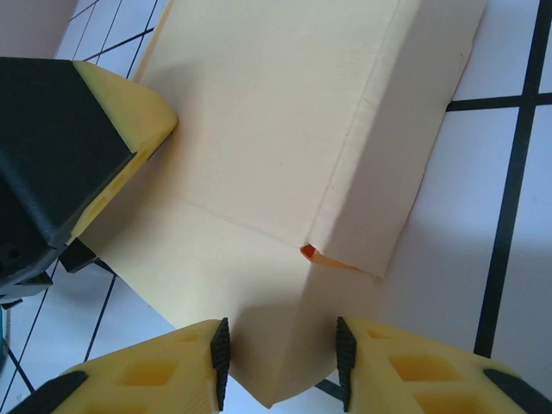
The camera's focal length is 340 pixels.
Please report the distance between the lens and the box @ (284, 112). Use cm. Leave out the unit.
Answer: 10.2
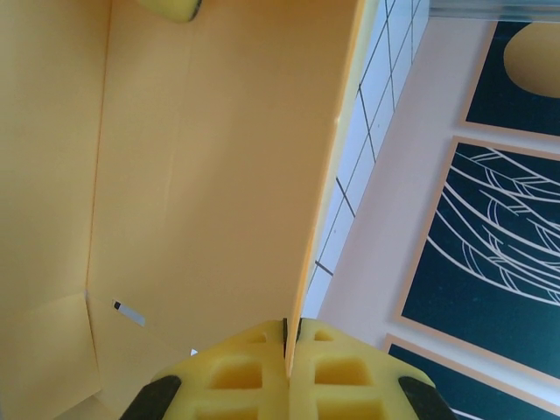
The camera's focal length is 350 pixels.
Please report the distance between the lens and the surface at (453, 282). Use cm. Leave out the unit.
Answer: 51.9
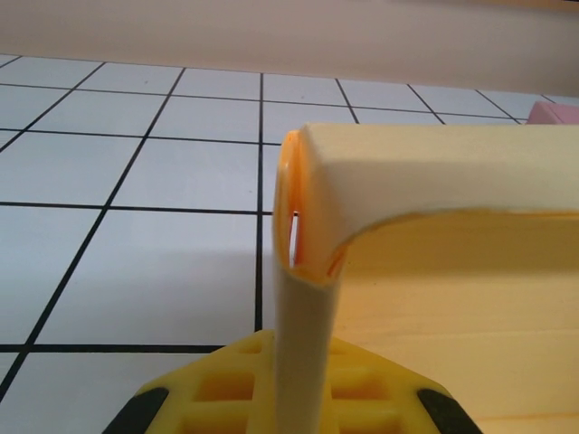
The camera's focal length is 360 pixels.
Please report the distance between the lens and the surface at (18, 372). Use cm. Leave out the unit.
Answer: 14.4
